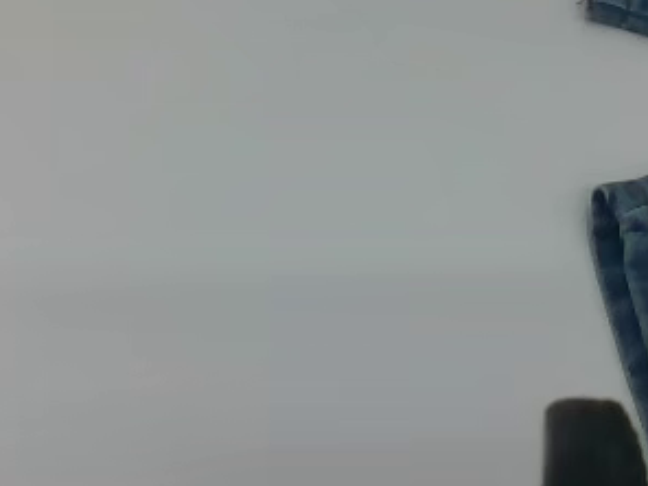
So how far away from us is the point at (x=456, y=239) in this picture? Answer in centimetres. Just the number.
51.0
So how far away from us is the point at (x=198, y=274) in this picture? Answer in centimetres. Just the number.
51.1
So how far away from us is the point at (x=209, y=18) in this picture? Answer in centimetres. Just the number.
59.3
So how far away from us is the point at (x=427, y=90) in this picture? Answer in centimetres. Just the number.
55.8
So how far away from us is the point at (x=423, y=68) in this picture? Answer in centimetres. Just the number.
56.6
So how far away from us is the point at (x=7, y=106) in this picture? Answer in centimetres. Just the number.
57.0
